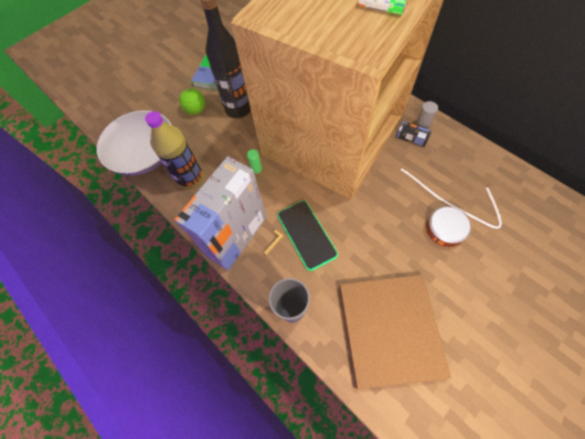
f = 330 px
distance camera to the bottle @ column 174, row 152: 69 centimeters.
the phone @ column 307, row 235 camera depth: 74 centimeters.
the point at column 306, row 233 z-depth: 75 centimeters.
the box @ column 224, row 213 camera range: 58 centimeters.
